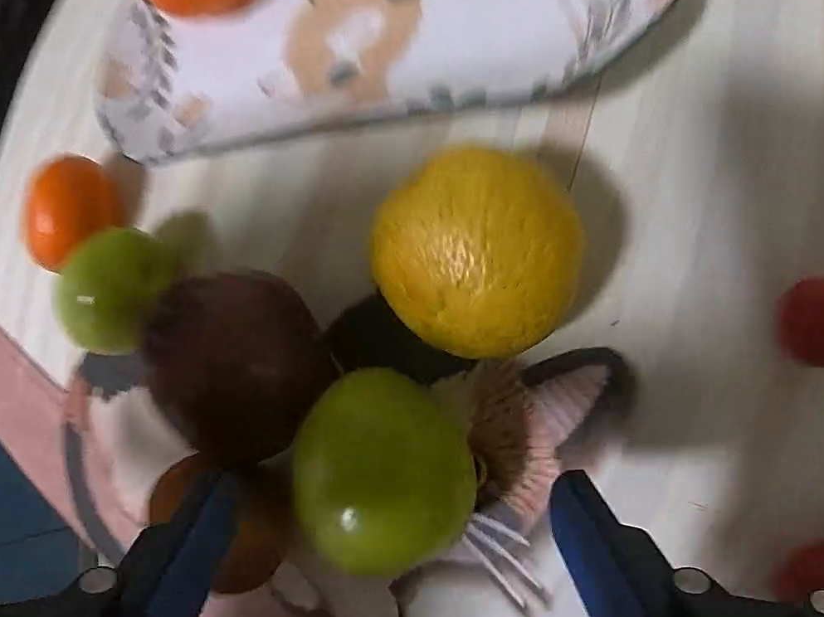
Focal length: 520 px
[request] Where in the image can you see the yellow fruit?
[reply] [480, 252]
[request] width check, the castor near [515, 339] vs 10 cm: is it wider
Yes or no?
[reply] No castor visible
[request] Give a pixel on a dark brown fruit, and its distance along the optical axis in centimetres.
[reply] [239, 368], 14.2 cm
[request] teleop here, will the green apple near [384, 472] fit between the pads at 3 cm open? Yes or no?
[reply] No
